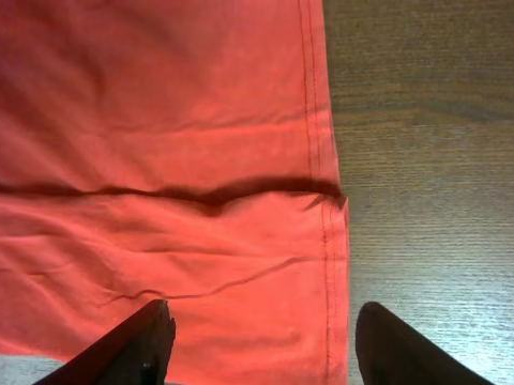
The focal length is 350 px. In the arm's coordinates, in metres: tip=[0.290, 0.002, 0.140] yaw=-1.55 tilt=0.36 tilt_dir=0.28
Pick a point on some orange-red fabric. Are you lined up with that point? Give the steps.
Orange-red fabric: pixel (132, 169)
Where the gripper would land: (285, 223)
Offset right in the picture ~ -0.112 m
Offset up in the picture ~ 0.037 m
Picture right, in the arm's axes = (cos(yaw), sin(yaw)) = (cos(-1.55), sin(-1.55)) = (0.021, -1.000)
Picture up, in the arm's axes = (-sin(yaw), cos(yaw)) = (1.000, 0.021)
Move = offset right * picture right + offset up * picture up = -0.112 * (0.021, -1.000) + 0.037 * (1.000, 0.021) = (0.035, 0.113) m
Goal = tip + move = (0.290, 0.002) + (0.035, 0.113) = (0.325, 0.115) m
Distance to move = sqrt(0.035**2 + 0.113**2) = 0.118 m
Lined up (within 0.02 m)? 0.118 >= 0.02, so no
